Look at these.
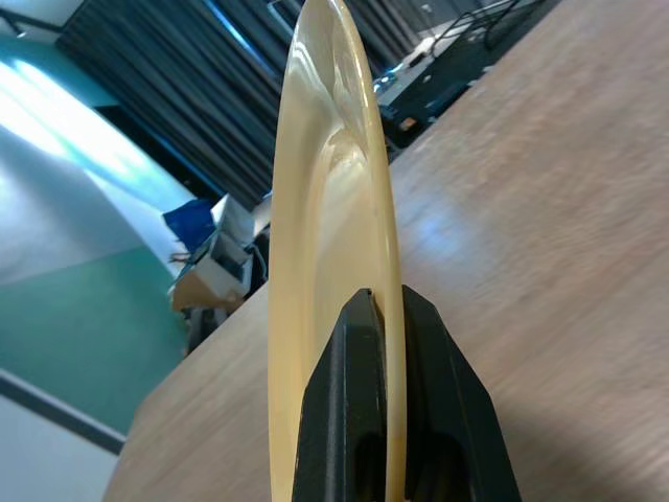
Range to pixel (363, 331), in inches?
3.2 inches

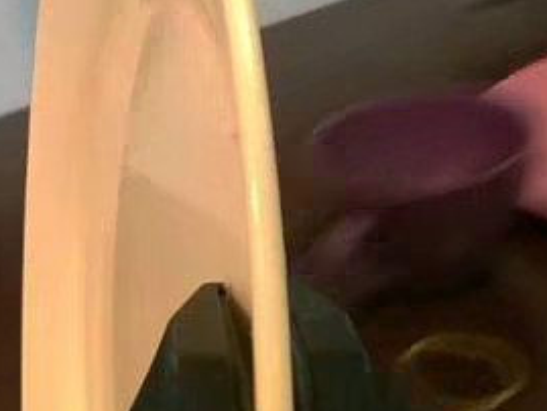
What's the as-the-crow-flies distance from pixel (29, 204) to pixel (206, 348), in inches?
5.8 inches

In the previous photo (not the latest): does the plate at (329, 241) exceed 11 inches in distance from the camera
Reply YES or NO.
NO

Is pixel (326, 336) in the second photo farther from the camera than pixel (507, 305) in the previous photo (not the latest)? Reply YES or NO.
NO

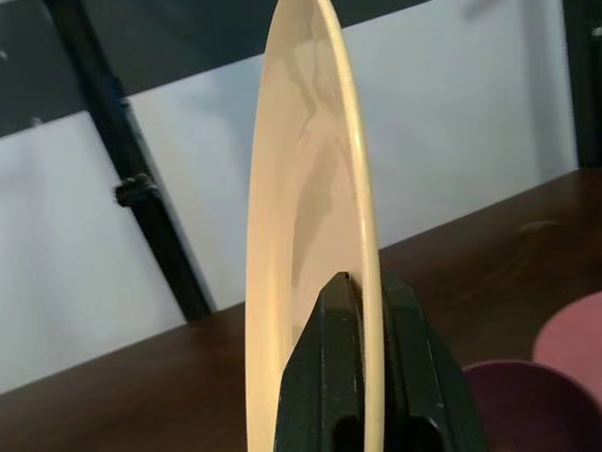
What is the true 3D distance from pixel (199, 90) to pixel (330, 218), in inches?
23.9 inches

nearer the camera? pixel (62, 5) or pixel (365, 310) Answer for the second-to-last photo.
Pixel (62, 5)

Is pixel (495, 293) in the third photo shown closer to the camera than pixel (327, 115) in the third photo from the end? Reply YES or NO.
NO

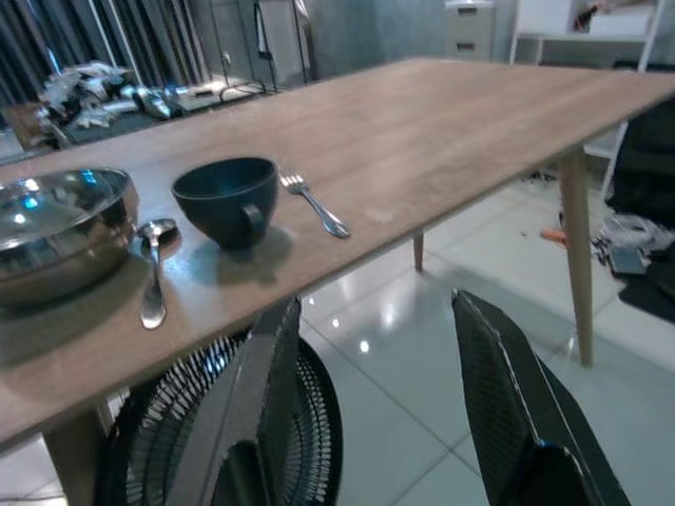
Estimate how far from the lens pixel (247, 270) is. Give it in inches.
14.7 inches

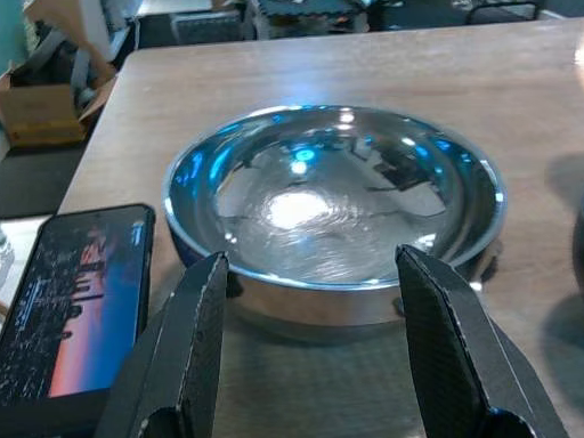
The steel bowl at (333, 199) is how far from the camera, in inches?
11.7 inches

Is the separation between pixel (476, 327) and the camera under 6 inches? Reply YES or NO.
YES

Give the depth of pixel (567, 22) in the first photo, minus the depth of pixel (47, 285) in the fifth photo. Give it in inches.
6.7 inches

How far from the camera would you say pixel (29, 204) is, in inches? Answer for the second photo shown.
8.6 inches

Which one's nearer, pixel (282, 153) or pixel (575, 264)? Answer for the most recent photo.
Pixel (575, 264)

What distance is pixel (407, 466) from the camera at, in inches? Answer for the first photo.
2.6 inches

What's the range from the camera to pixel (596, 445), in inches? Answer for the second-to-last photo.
2.6 inches

